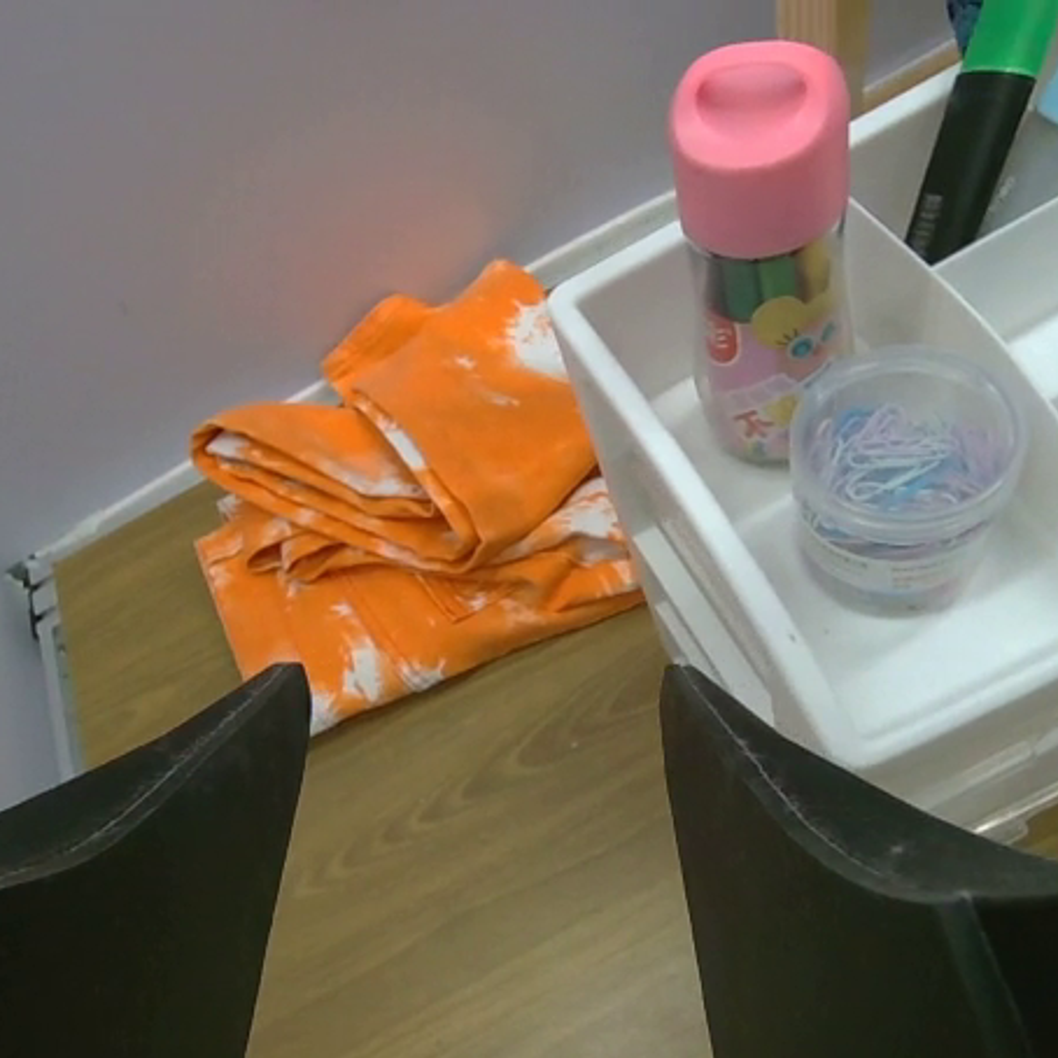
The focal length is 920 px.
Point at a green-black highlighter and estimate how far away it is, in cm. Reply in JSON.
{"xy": [1005, 47], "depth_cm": 26.4}
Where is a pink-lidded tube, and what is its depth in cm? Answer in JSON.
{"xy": [760, 110], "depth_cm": 20.8}
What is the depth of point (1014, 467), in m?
0.230
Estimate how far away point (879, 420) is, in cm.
25.6
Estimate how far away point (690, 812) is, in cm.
12.6
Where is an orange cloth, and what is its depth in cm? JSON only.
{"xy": [418, 530], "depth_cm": 52.7}
